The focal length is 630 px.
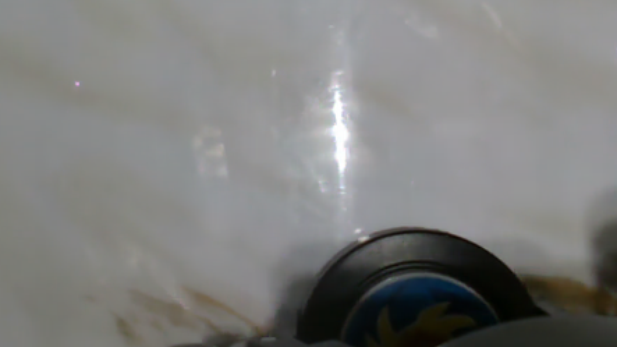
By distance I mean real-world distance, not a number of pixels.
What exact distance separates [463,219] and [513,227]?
0.71 inches

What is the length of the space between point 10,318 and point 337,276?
124mm

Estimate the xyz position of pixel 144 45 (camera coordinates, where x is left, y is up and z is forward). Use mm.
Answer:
(61, 48, 234)

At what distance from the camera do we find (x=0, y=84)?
0.234 meters

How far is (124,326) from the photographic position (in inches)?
8.99

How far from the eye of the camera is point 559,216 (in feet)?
0.748

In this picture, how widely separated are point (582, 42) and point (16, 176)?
0.214m

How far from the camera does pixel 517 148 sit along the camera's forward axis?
23.0 centimetres

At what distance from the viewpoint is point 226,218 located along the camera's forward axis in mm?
230

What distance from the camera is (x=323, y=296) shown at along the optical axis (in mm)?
195

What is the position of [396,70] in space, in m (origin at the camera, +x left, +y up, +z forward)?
(-0.032, 0.038, 0.232)

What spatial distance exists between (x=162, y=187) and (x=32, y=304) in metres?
0.063

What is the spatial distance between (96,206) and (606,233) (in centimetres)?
18.4

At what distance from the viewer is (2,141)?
0.233 metres

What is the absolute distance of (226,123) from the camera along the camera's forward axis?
0.232 m

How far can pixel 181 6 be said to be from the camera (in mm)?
235

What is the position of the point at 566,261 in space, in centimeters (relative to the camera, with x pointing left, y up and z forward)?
(-9.2, -3.1, 22.7)

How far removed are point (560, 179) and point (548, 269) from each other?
0.107 ft
